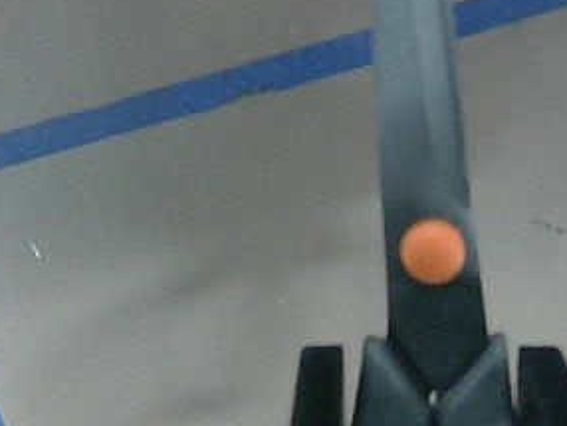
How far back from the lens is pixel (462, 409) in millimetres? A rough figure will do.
145 mm
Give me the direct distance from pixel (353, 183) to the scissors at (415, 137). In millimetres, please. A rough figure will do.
128 mm
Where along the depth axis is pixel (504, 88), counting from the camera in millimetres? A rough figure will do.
261 mm
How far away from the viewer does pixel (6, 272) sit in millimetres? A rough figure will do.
288 mm
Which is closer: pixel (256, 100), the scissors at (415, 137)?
The scissors at (415, 137)
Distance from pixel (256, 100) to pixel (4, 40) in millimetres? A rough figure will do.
73 mm
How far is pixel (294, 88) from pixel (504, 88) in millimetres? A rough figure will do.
60 mm
